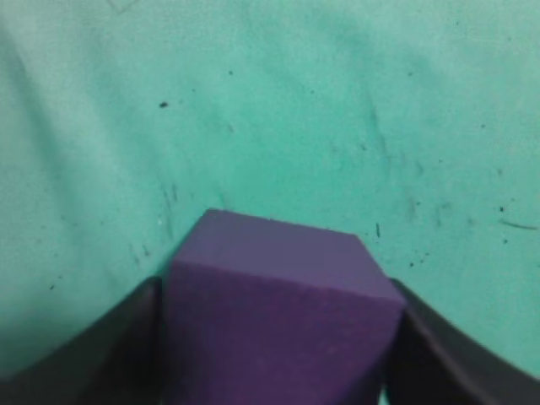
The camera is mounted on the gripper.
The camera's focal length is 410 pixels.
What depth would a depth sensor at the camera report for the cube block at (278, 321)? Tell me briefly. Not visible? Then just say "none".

That's 9.9 cm.

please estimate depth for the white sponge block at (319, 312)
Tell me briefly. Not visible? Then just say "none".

none

